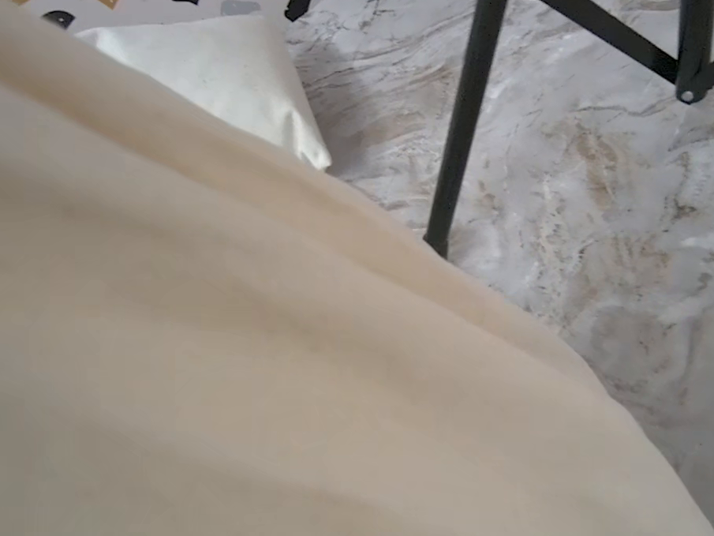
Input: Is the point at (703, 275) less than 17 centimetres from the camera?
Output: No.
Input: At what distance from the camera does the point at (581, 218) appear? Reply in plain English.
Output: It's roughly 29.3 centimetres from the lens.
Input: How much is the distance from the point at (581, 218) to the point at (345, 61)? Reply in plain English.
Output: About 28.1 centimetres apart.
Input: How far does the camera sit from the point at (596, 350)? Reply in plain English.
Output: The point at (596, 350) sits about 24.5 centimetres away.
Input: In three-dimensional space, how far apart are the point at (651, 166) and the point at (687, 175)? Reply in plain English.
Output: Roughly 2.2 centimetres in a straight line.
